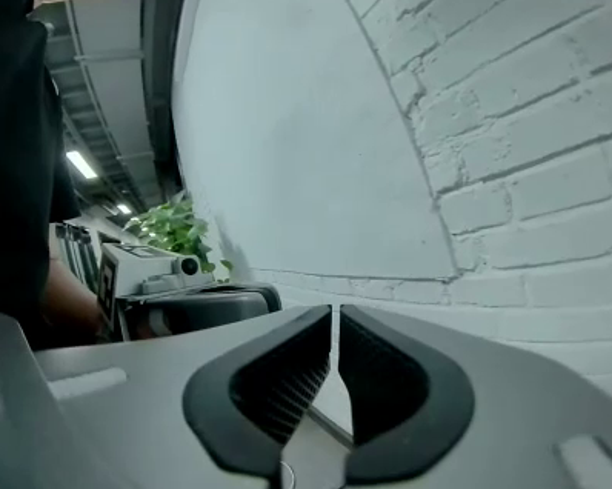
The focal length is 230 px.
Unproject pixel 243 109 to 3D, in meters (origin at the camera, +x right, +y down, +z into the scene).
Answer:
(-0.230, -0.455, 0.716)

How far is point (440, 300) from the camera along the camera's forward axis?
350 mm

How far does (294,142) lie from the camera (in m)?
0.53

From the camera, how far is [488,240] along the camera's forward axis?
251 millimetres

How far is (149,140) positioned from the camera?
3.03 m

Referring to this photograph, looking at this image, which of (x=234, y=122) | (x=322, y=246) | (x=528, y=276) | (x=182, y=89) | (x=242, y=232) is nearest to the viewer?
(x=528, y=276)

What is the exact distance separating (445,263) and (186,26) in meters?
1.92

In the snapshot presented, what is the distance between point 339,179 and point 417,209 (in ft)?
0.58

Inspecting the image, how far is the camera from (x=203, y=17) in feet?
2.83

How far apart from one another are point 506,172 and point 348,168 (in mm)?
269

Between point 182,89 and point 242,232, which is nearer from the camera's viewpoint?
point 242,232

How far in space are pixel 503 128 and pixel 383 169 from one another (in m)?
0.19

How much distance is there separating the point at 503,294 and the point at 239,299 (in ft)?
1.08

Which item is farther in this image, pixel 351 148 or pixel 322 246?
pixel 322 246

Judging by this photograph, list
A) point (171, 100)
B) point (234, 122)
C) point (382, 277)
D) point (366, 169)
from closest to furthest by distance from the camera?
point (366, 169) < point (382, 277) < point (234, 122) < point (171, 100)

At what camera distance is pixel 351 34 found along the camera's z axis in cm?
28.3

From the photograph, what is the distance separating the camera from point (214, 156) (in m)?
1.19

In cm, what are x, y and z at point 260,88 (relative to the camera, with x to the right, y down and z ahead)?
(-14.5, -44.3, 57.7)

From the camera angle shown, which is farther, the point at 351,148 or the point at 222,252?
the point at 222,252

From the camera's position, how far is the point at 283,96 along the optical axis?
0.49 meters

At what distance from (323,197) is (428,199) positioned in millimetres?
249

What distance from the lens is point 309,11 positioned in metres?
0.33

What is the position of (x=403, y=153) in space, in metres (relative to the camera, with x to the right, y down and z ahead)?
(0.144, -0.133, 0.304)
